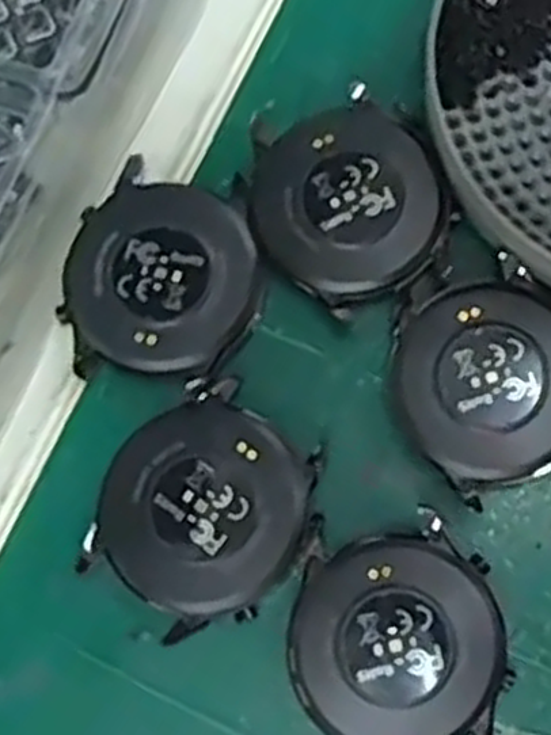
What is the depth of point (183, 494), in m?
0.22
